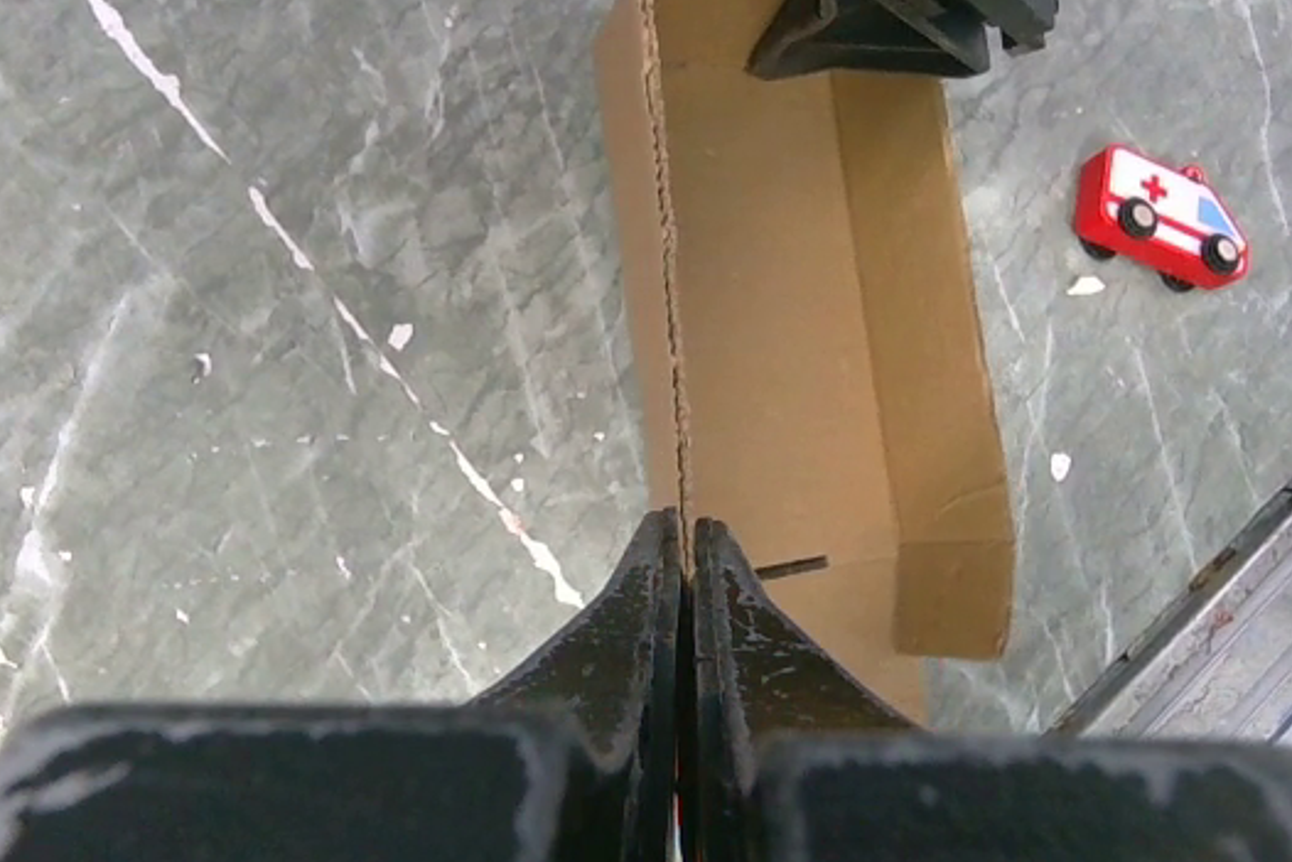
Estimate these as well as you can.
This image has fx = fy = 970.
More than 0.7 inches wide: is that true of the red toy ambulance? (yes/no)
yes

